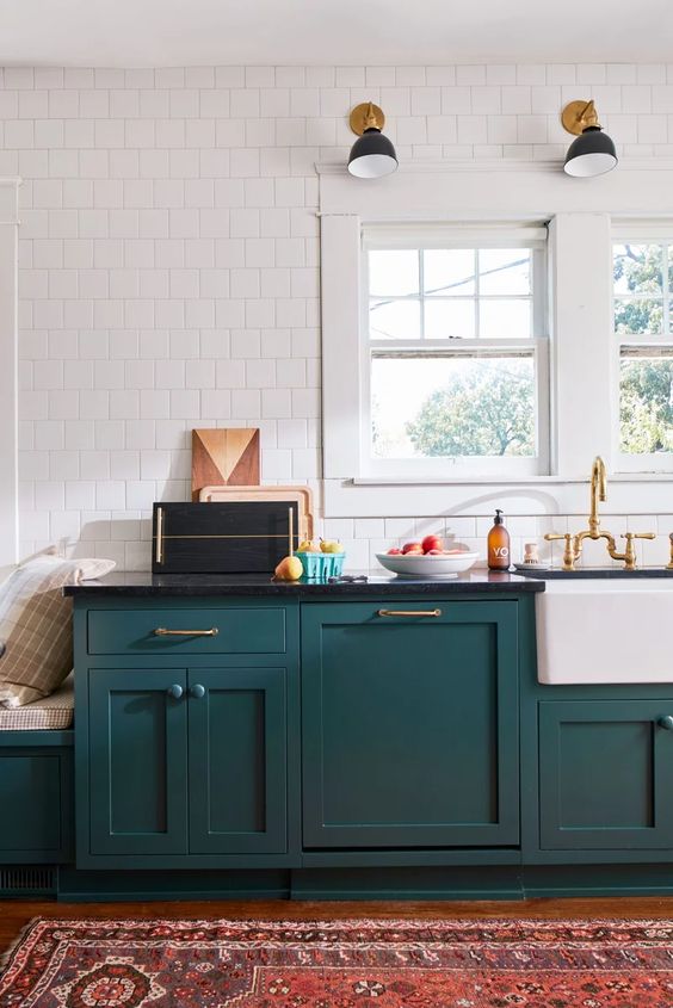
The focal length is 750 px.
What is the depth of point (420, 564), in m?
2.541
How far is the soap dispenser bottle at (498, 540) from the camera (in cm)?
291.2
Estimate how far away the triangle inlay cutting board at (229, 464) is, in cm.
307.6
